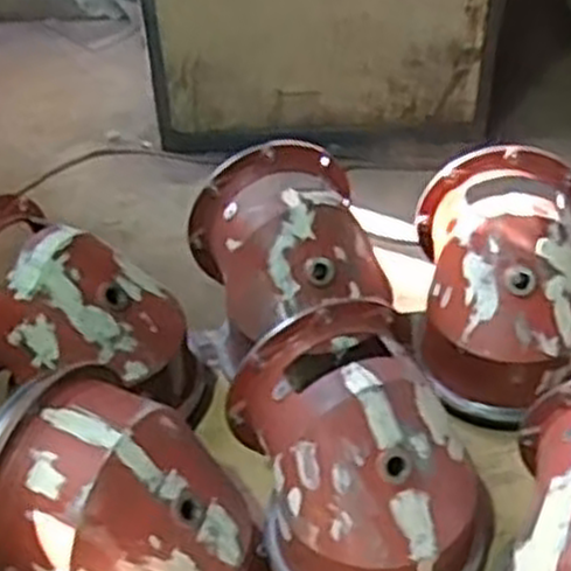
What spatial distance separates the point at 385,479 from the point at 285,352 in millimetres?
251

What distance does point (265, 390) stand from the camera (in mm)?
1402

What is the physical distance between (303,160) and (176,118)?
2.563 ft

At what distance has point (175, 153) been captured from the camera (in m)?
2.460

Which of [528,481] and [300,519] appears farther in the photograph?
[528,481]

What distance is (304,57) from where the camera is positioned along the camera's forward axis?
7.528 feet

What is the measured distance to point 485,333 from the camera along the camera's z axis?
157.1 centimetres

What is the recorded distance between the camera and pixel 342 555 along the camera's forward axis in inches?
51.24

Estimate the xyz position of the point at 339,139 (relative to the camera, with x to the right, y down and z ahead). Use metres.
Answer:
(0.147, -0.389, 2.494)

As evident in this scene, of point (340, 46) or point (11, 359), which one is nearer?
point (11, 359)

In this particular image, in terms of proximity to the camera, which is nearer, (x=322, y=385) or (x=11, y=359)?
(x=322, y=385)

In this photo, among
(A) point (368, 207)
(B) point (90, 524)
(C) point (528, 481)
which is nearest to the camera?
(B) point (90, 524)

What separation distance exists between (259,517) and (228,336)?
416mm

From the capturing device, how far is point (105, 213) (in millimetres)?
2366

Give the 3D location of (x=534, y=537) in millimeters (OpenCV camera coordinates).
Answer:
(350, 355, 1236)

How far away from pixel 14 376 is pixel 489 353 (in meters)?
0.826

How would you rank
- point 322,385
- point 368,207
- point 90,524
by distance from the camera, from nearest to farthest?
point 90,524, point 322,385, point 368,207

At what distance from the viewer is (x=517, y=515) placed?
1.485 m

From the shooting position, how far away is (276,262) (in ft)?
5.241

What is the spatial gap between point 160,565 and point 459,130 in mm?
1610

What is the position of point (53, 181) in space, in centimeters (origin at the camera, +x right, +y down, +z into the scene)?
(-59.2, -26.1, 243.0)

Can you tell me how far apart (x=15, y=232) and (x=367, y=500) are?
2.476 ft

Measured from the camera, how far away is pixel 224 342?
6.018ft
